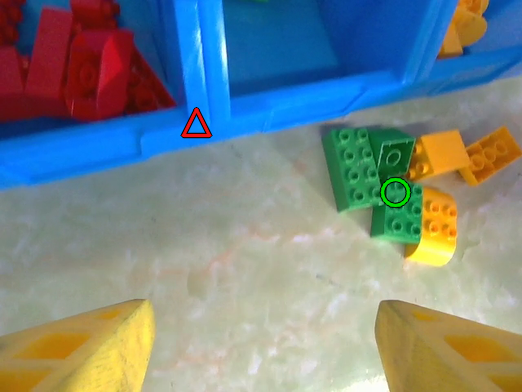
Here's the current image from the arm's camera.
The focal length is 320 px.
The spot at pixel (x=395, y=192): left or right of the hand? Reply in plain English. The spot at pixel (x=395, y=192)? right.
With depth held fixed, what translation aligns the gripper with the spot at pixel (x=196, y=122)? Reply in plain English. 0.04 m to the left and 0.02 m up to line up with the spot at pixel (x=196, y=122).
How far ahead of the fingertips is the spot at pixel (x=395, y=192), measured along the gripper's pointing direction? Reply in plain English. 0.15 m ahead.
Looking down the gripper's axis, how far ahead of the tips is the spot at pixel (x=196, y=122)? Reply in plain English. Roughly 0.12 m.
